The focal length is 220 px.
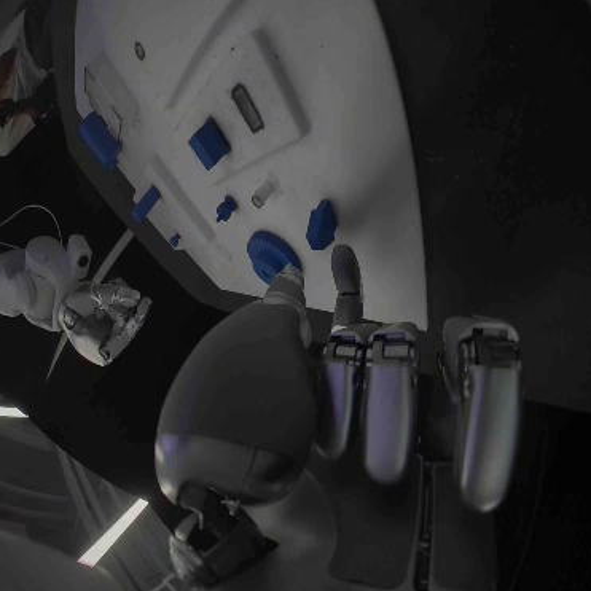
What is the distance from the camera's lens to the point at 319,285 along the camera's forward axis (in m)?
0.229

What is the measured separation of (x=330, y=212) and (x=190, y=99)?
12.9 cm

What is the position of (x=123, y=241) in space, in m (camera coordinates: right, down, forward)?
(-1.133, -0.290, 1.158)

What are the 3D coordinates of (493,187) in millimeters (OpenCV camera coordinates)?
(100, -46, 76)

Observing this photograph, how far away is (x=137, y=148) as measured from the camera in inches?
8.33

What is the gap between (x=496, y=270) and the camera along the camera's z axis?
10.3 centimetres

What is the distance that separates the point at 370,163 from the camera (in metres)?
0.109

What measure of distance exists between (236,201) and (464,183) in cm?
18.4

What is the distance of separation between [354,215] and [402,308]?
85mm

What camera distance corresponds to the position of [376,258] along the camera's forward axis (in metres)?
0.158

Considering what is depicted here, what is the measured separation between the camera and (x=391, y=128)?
0.089 meters

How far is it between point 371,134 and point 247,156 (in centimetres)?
8.7

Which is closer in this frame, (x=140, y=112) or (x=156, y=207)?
(x=140, y=112)

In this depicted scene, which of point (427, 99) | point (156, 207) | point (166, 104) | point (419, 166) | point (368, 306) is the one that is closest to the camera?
point (427, 99)

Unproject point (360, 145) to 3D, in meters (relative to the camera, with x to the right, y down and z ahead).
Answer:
(0.035, -0.066, 0.105)

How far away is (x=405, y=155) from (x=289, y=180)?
83mm

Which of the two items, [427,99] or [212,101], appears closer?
[427,99]

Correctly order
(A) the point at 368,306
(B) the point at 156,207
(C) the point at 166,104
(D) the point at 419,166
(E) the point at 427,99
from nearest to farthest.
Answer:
(E) the point at 427,99 < (D) the point at 419,166 < (C) the point at 166,104 < (A) the point at 368,306 < (B) the point at 156,207

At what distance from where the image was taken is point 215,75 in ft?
0.338

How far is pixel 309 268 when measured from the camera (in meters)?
0.213

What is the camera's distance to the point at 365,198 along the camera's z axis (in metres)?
0.127

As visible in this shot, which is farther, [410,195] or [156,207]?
[156,207]

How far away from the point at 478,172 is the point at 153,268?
60.47 inches
